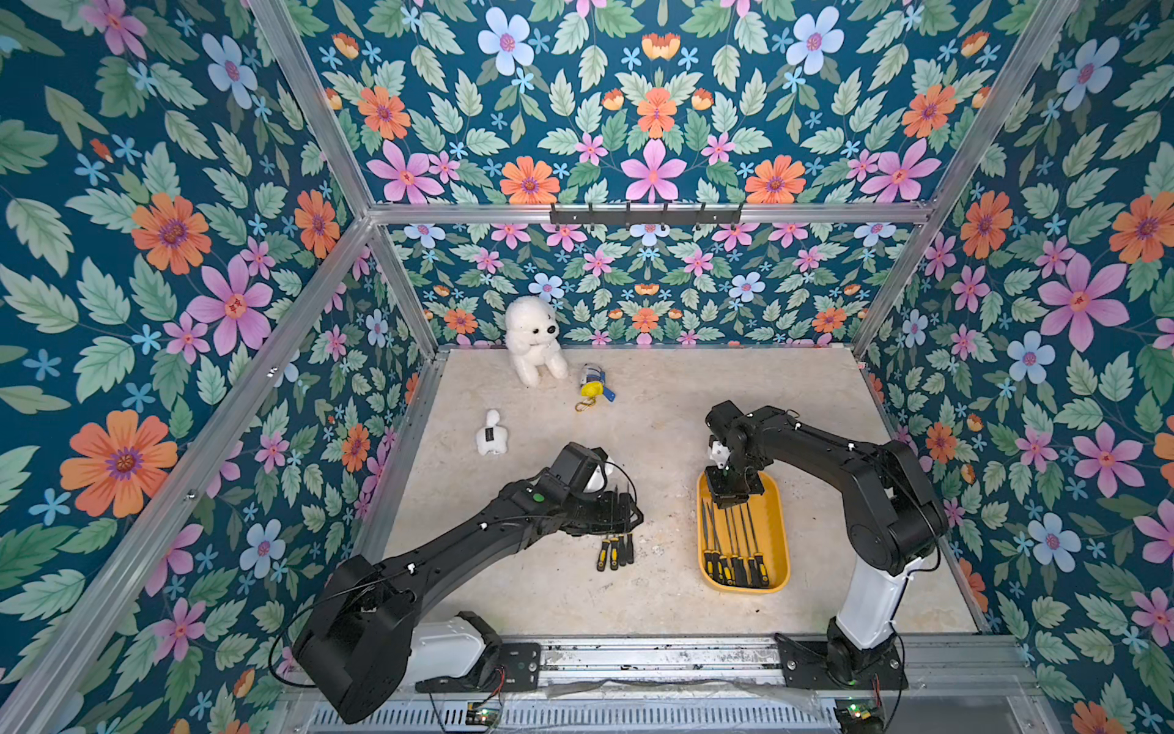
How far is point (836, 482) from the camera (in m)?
0.56
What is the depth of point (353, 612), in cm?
47.1
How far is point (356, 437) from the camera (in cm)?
96.1
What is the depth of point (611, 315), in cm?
119.4
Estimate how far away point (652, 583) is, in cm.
84.5
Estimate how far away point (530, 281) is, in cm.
110.6
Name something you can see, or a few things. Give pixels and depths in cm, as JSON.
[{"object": "white plush seal toy", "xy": [532, 328], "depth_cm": 103.2}, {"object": "yellow blue small toy", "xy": [591, 381], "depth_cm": 109.9}]
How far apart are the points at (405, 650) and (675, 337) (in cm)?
97.1
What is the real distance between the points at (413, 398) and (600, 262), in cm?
60.9
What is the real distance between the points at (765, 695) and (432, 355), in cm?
109.6
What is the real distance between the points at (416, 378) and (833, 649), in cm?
112.0
